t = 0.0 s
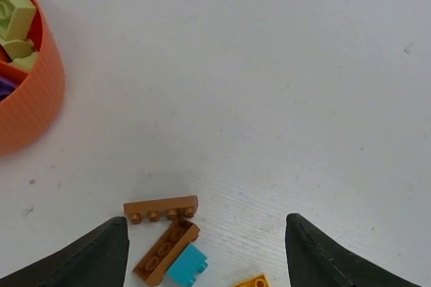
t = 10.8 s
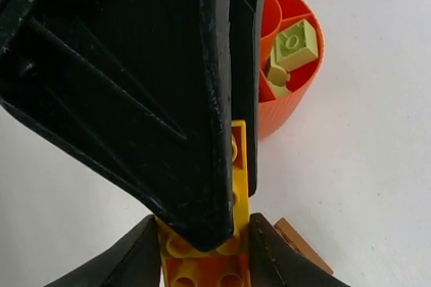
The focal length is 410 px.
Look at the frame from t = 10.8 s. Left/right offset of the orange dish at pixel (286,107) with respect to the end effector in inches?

2.4 inches to the right

